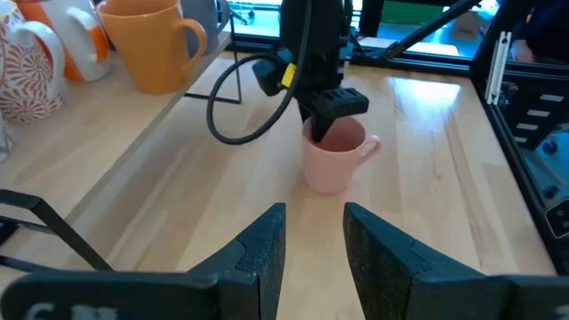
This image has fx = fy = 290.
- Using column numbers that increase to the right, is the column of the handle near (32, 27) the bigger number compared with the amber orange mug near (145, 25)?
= no
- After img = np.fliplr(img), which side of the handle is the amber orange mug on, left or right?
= left
